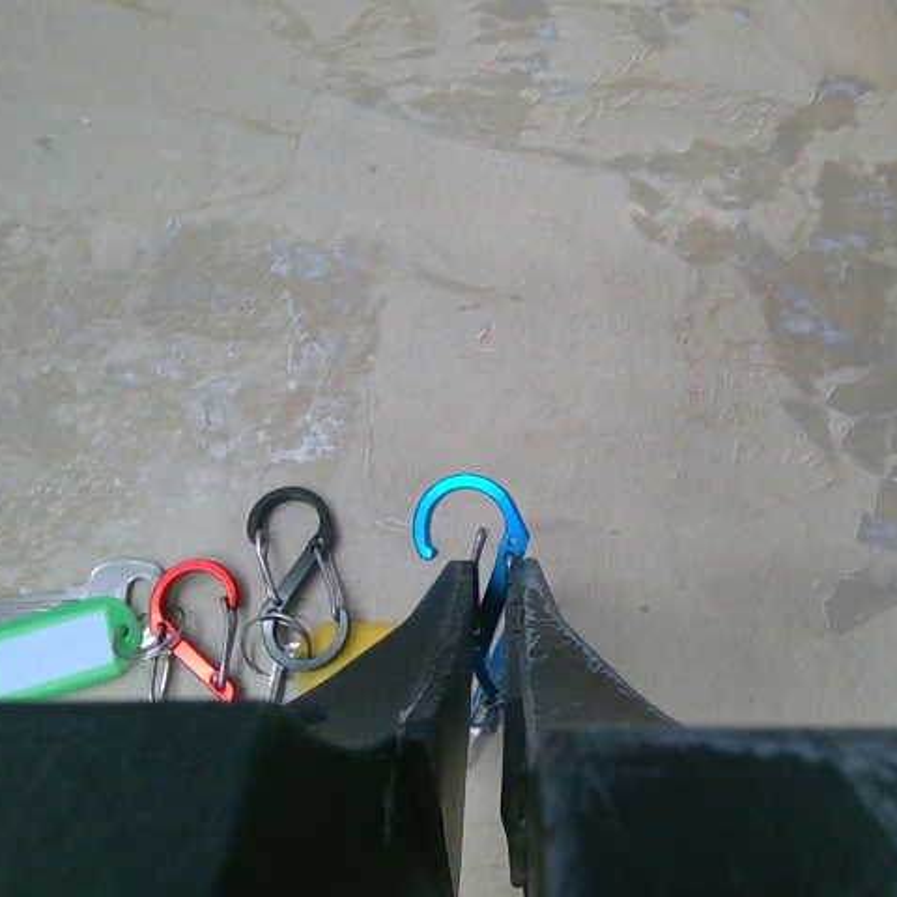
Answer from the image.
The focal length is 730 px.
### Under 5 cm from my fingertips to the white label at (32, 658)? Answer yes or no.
No.

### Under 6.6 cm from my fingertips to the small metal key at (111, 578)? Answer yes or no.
No.

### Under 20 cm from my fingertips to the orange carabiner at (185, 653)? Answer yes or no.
Yes.

